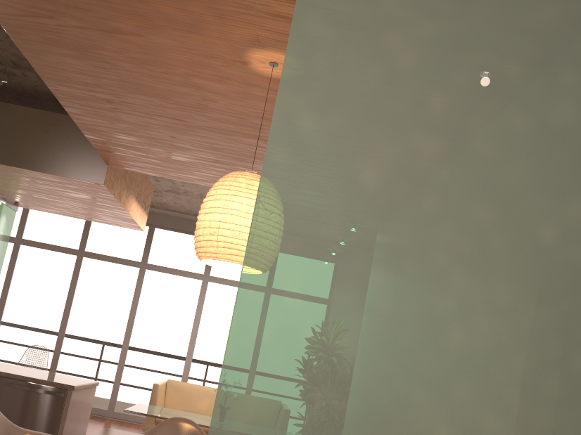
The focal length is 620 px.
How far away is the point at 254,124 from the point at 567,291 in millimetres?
3844

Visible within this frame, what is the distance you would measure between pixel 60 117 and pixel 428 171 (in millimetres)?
5991

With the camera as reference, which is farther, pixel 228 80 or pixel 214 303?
pixel 214 303

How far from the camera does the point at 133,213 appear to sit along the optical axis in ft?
22.9

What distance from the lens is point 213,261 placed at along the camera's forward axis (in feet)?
9.98

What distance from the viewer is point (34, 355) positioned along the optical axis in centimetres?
943

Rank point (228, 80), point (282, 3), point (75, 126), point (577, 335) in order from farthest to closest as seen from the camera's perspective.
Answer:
point (75, 126)
point (228, 80)
point (282, 3)
point (577, 335)

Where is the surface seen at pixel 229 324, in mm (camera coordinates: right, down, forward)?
(-970, 1698, 9736)

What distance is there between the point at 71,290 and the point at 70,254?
23.2 inches

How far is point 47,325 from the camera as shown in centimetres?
955

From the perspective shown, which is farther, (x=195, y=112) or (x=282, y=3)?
(x=195, y=112)

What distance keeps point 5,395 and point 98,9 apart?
3.02m

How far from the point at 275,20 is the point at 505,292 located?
8.87ft

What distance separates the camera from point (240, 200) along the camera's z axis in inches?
109

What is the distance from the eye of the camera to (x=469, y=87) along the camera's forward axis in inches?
8.0

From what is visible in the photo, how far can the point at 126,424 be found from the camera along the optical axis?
29.6 feet

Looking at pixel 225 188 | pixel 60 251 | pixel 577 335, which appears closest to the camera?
pixel 577 335

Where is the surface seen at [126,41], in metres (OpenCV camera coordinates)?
(-0.82, -0.88, 3.20)

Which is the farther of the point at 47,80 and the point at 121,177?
the point at 121,177

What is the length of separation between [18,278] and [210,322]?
10.3 feet

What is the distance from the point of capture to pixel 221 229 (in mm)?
2742

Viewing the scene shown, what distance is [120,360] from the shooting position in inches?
374

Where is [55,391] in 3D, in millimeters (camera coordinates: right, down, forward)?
(-1758, 1303, 4505)
